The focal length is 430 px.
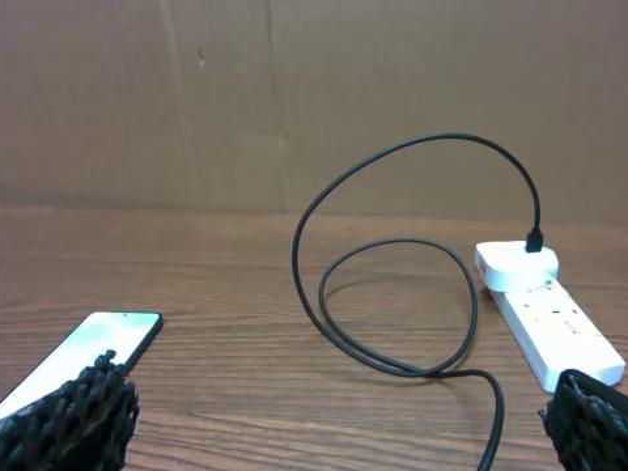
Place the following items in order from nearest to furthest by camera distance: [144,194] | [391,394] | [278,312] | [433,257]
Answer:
[391,394], [278,312], [433,257], [144,194]

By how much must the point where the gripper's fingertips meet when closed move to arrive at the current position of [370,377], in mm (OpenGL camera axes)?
(39, -80, -246)

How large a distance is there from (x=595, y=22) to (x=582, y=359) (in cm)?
40.0

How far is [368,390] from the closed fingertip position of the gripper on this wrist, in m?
0.251

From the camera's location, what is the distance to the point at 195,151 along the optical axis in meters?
0.643

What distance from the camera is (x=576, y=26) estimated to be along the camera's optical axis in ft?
1.548

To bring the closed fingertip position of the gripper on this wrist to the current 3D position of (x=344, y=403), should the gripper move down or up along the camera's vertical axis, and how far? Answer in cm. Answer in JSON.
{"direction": "down", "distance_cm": 9.2}

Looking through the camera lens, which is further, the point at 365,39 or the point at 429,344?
the point at 365,39

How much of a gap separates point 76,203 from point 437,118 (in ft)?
1.941

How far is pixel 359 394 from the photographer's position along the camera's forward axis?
325mm

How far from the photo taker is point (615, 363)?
0.297 meters

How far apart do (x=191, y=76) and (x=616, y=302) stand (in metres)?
0.584

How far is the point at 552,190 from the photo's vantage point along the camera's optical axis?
55.8 centimetres

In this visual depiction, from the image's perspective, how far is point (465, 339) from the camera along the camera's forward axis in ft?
1.215

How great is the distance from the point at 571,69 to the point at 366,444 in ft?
1.604

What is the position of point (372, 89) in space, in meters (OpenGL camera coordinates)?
(0.078, 0.192, -0.553)

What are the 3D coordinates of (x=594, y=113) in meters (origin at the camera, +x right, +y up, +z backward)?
(0.356, 0.155, -0.506)

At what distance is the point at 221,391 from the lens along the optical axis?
339 mm

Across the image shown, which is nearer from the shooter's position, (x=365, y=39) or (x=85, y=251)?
(x=365, y=39)

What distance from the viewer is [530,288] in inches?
15.10

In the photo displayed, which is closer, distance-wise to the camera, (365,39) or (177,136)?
(365,39)

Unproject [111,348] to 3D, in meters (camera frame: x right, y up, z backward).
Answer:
(-0.174, -0.098, -0.382)

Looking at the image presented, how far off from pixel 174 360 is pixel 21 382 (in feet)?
0.392

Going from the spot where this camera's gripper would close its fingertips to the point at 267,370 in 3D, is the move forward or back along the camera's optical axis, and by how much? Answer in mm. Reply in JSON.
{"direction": "forward", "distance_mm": 261}

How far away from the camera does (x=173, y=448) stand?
29.6 centimetres

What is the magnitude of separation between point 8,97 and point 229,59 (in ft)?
1.179

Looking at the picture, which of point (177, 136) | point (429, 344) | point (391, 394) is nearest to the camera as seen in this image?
point (391, 394)
